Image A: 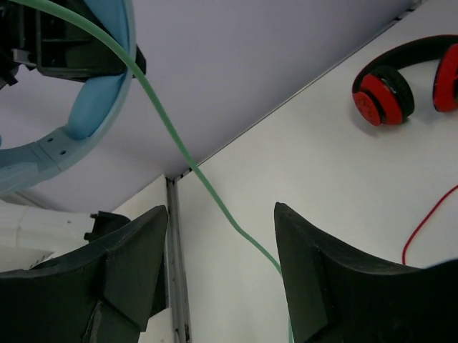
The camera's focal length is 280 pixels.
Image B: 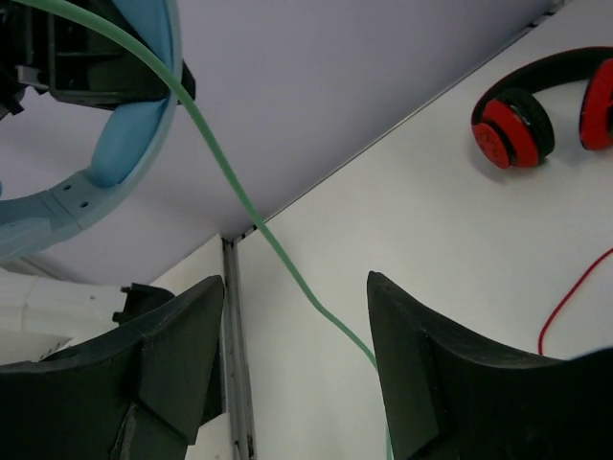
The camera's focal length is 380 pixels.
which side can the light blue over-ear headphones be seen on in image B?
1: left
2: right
1
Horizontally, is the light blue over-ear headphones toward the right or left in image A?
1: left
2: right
1
